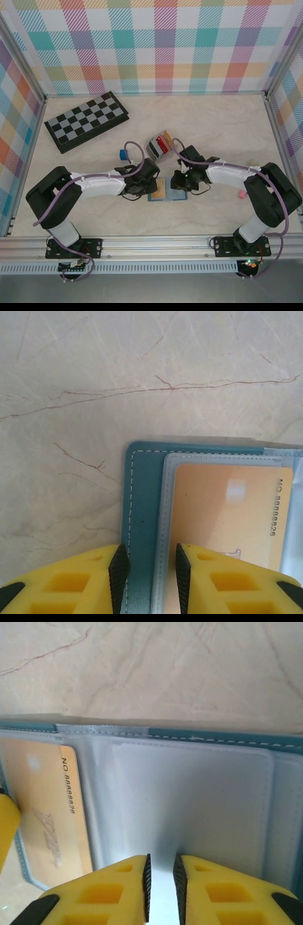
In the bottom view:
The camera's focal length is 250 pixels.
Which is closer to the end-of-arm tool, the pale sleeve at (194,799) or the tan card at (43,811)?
If you compare the pale sleeve at (194,799) and the tan card at (43,811), the one nearest the gripper jaws is the pale sleeve.
